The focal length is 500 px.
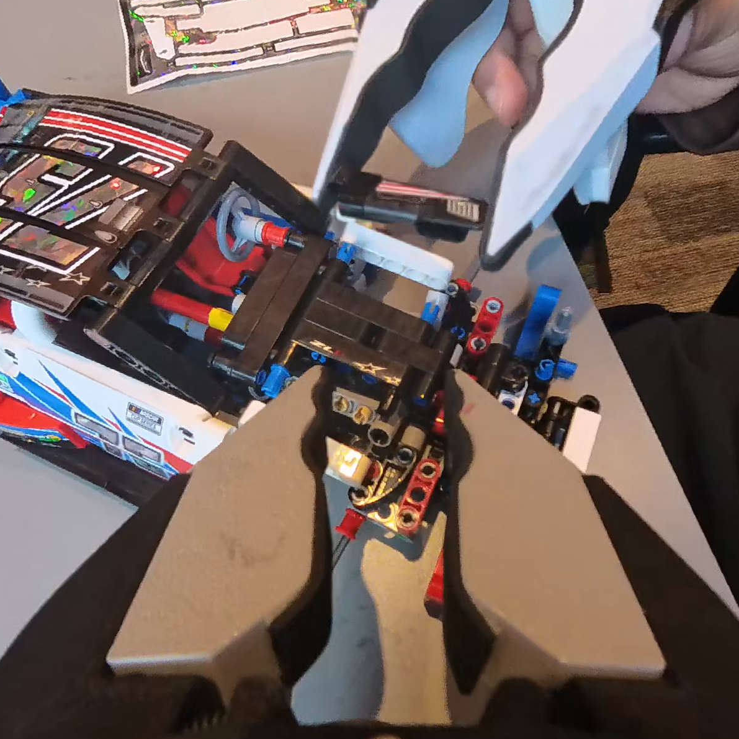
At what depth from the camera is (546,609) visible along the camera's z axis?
0.07 meters

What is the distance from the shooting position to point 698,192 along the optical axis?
3.723 ft

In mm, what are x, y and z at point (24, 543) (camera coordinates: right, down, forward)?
(-120, 62, 175)

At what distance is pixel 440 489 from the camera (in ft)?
0.52

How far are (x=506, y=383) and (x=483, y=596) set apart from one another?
101mm

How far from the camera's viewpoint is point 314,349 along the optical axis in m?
0.15

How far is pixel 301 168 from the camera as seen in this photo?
25.5cm

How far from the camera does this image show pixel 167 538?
0.260ft

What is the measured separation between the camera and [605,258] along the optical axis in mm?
1044

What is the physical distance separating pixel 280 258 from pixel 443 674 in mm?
139

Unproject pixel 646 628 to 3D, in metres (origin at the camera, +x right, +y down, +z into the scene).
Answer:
(0.037, 0.035, 0.062)

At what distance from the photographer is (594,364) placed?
0.19 meters

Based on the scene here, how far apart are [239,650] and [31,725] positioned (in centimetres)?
2.3

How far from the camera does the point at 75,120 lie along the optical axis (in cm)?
16.9

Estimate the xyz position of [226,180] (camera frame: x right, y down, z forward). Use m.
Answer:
(-0.043, -0.056, 0.161)
